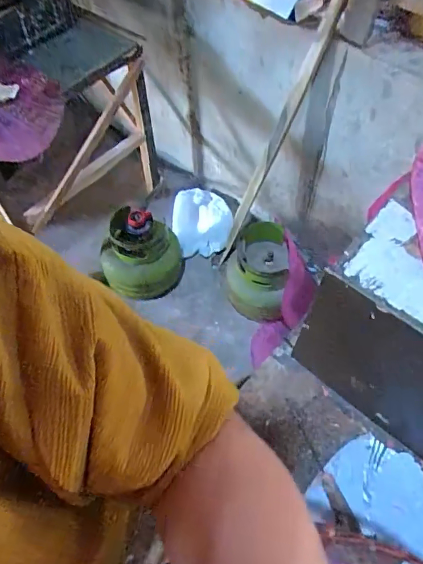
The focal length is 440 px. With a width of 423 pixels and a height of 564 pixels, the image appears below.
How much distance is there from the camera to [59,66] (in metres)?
1.23

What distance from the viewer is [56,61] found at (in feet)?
4.02

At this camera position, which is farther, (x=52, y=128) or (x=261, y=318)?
(x=261, y=318)

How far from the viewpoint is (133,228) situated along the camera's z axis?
135.1cm

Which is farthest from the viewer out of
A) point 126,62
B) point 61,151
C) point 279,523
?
point 61,151

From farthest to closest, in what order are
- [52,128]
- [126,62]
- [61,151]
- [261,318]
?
[61,151], [261,318], [126,62], [52,128]

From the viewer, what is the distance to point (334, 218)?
143.1 centimetres

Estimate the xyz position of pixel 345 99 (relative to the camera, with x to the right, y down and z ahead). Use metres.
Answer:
(0.335, -0.455, 1.087)

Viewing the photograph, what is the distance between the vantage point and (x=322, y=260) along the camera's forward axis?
5.137 feet

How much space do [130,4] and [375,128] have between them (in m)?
0.87

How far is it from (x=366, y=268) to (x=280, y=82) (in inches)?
38.02

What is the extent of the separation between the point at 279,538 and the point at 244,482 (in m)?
0.03

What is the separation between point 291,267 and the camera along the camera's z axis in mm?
1328

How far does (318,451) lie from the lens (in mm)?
565

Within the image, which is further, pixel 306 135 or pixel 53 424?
pixel 306 135

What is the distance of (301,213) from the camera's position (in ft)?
4.91

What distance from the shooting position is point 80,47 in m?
1.22

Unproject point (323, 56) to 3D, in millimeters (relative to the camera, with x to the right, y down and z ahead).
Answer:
(269, -543, 1051)

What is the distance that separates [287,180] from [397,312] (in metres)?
1.11

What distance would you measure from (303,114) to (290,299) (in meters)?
0.55

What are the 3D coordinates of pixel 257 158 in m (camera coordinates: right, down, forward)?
(0.152, -0.412, 1.466)

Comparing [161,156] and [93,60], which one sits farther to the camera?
[161,156]
